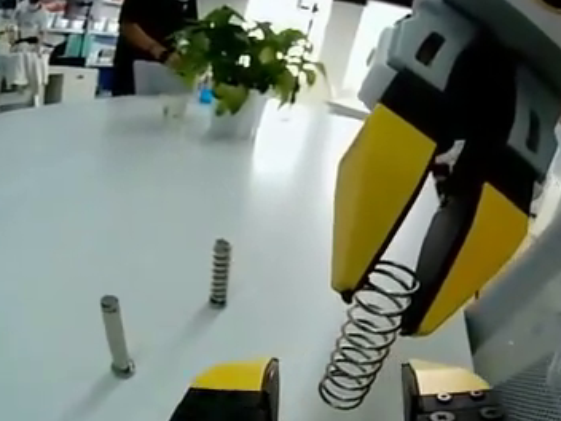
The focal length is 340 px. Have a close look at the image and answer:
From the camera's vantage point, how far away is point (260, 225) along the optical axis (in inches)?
16.35

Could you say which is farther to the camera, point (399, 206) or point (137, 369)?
point (137, 369)

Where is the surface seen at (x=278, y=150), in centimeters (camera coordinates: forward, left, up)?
(80.2, 0.7, 14.3)

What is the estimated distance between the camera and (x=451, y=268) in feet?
0.248

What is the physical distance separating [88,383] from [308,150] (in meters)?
0.778

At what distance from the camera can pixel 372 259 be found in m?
0.075

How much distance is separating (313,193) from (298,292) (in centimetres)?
28.3

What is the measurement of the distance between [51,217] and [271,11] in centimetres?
502.7

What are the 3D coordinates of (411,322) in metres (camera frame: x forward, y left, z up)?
(0.076, -0.032, -0.028)

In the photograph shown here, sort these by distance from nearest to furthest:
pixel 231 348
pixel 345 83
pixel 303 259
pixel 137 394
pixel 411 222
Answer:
pixel 137 394, pixel 231 348, pixel 303 259, pixel 411 222, pixel 345 83

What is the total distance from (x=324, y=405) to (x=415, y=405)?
13.7 cm

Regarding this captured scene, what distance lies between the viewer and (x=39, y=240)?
0.924 ft

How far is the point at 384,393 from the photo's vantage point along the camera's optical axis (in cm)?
20.4

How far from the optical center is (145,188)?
1.467 ft

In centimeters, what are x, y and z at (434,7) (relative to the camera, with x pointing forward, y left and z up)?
(11.2, -6.1, 8.6)

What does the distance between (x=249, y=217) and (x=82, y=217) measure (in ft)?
0.690

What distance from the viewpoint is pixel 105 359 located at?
0.614 ft

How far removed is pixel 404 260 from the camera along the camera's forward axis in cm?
39.7

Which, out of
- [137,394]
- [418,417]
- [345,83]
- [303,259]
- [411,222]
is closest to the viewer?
[418,417]

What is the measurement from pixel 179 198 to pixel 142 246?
0.134 m

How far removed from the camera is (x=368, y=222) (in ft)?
0.251

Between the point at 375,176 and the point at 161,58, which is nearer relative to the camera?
the point at 375,176

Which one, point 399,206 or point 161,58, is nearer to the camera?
point 399,206
